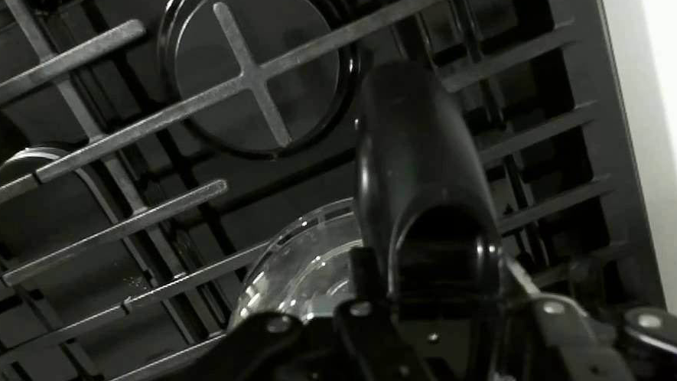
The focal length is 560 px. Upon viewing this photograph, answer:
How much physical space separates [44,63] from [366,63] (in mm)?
195

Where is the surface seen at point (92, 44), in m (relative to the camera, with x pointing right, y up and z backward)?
(-0.136, 0.081, -0.312)

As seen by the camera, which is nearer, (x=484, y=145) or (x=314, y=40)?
(x=314, y=40)

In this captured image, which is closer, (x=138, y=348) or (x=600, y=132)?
(x=600, y=132)

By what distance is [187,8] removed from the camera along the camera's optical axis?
1.157 feet

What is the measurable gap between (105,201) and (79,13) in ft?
0.401

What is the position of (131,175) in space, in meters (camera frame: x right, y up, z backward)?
(-0.129, 0.009, -0.346)

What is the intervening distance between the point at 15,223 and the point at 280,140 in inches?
7.96

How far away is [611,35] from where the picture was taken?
376 millimetres

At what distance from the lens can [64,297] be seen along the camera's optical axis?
405 mm

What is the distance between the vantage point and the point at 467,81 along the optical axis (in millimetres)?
336

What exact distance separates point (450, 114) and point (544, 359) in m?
0.092

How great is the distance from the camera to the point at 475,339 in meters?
0.146

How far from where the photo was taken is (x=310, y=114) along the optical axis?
0.373 meters

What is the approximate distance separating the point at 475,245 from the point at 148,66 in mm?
287

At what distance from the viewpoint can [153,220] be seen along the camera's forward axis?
0.350m

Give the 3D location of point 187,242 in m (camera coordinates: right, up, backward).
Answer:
(-0.114, -0.039, -0.418)

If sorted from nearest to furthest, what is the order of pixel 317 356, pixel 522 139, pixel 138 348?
pixel 317 356 < pixel 522 139 < pixel 138 348

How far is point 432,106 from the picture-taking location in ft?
0.593

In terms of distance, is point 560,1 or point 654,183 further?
point 654,183

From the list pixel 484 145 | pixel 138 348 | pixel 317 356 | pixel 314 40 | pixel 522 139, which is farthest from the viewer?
pixel 138 348

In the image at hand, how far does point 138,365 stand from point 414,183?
0.316 meters

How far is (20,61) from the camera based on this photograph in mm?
352
